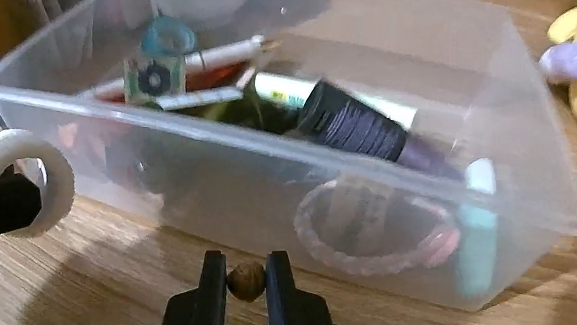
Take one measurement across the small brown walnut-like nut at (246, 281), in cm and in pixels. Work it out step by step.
True span ≈ 1.3 cm
Endpoints: (246, 262), (246, 301)
Span in pixels = 301 − 262 = 39 px
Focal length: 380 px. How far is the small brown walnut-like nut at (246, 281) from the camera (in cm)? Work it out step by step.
Distance from the camera = focal length × true span / span in pixels = 380 × 1.3 / 39 = 12.7 cm
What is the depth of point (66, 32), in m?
0.20
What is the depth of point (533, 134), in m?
0.12
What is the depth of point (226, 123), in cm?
16.5
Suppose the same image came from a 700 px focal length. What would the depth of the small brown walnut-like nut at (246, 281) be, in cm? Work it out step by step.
Distance from the camera = focal length × true span / span in pixels = 700 × 1.3 / 39 = 23.3 cm
